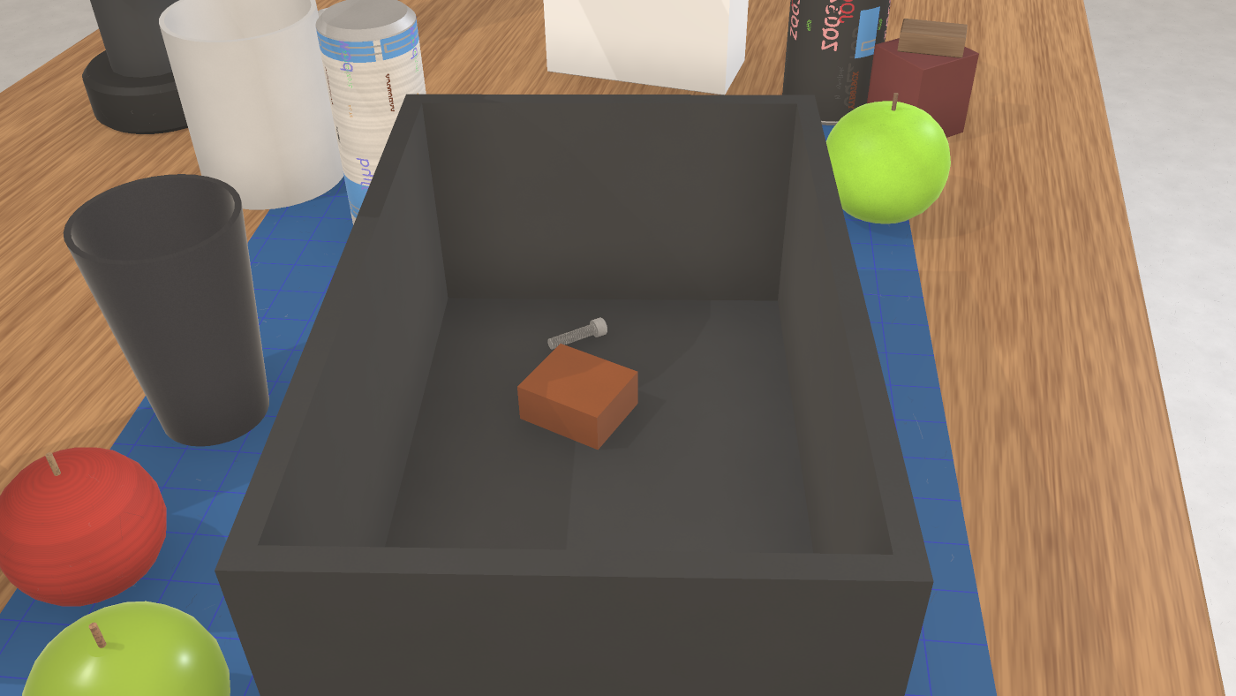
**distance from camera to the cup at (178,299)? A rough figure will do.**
46 centimeters

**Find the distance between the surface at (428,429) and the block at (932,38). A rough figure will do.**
42 centimeters

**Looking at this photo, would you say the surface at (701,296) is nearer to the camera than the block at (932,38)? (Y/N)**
Y

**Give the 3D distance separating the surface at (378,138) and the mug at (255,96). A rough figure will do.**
9 centimeters

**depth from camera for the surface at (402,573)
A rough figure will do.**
31 centimeters

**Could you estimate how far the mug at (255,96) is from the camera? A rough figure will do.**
65 centimeters

